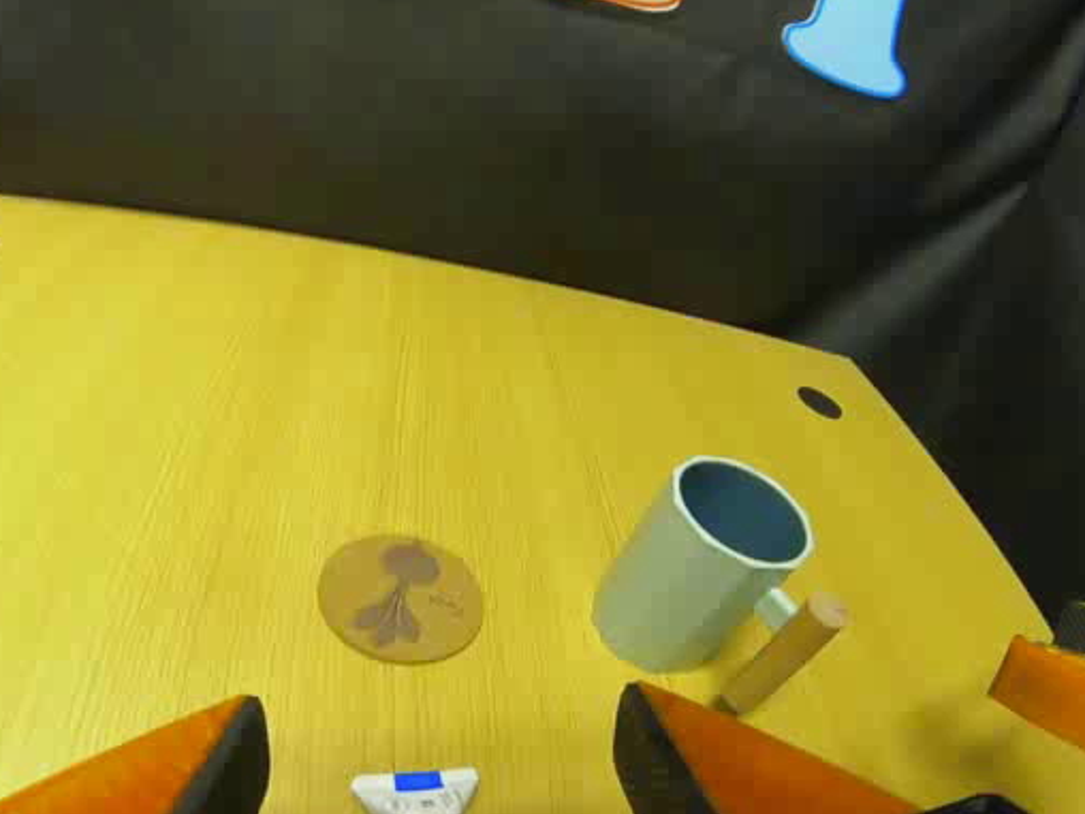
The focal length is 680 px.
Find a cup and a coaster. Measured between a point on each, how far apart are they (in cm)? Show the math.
Cup: pixel (688, 603), depth ≈ 27.2 cm
Coaster: pixel (394, 592), depth ≈ 31.5 cm
Offset across the image ≈ 12.9 cm
Depth offset = 31.5 − 27.2 = 4.3 cm
Straight-line distance = √(offset across the image² + depth offset²) = √(12.9² + 4.3²) = 13.6 cm
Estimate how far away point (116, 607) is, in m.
0.270
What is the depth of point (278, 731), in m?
0.245
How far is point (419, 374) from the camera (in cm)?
48.1
